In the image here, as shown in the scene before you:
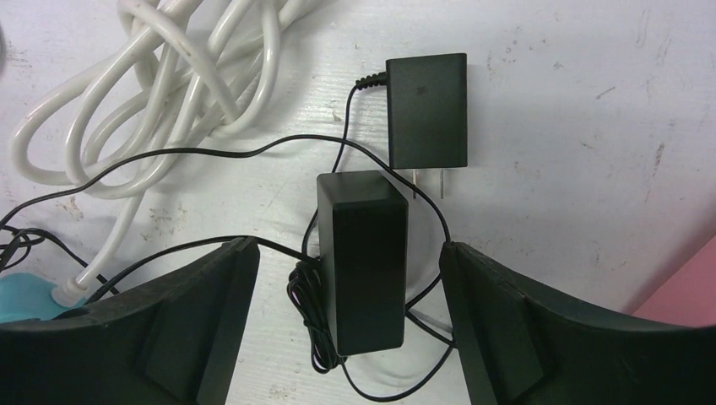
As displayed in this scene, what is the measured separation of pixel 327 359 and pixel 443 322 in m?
0.07

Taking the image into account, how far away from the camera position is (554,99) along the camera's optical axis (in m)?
0.17

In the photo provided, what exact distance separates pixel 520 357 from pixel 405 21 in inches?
6.14

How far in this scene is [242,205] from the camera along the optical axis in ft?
0.69

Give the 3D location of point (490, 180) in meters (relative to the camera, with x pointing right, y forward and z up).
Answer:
(0.067, 0.183, 0.011)

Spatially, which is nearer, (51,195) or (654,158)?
(654,158)

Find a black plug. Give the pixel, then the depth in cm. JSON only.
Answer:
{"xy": [363, 278], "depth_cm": 14.9}

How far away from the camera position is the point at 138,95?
0.679 ft

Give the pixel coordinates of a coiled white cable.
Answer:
[169,84]

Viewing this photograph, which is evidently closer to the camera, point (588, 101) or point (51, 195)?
point (588, 101)

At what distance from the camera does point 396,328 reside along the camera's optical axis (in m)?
0.16

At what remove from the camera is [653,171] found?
0.17 metres

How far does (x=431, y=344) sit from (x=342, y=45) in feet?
0.55

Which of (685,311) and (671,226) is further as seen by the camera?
(671,226)

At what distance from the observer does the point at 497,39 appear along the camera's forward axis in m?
0.17

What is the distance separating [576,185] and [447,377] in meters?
0.12

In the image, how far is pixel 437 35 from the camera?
17.5cm

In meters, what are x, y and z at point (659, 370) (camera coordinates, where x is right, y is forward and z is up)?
(0.041, 0.049, -0.023)

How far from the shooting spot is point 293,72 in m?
0.19
